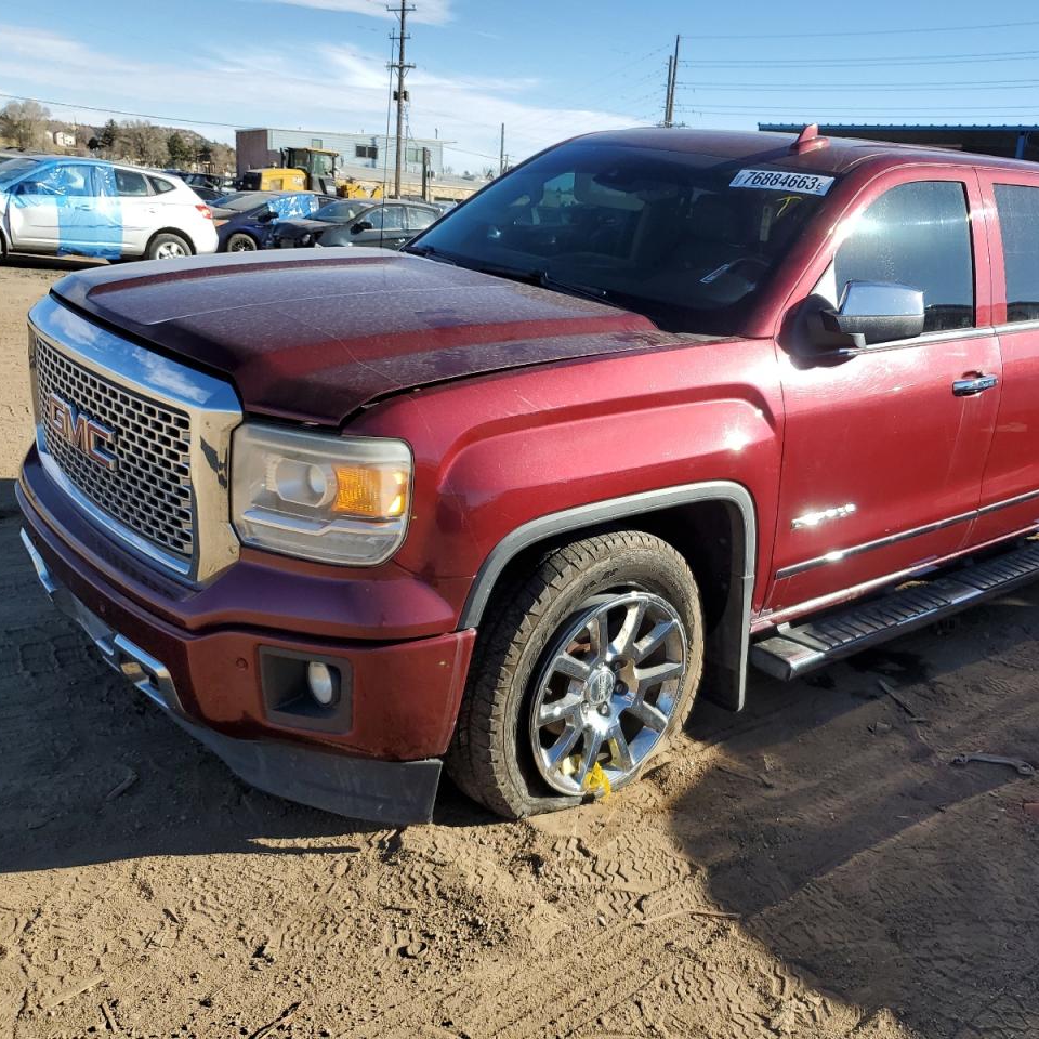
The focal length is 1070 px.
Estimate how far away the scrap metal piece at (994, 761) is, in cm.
384.2
